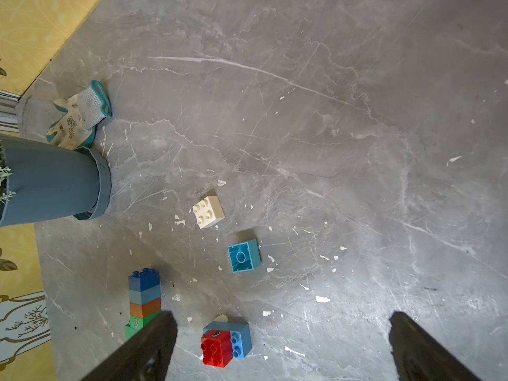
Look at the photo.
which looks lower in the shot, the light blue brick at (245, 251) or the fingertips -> the fingertips
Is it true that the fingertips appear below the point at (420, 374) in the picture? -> no
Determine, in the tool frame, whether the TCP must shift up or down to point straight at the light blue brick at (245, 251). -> down
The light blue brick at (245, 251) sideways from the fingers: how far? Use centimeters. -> left by 4.2 centimeters
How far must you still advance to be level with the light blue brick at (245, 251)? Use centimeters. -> 15.6 centimeters
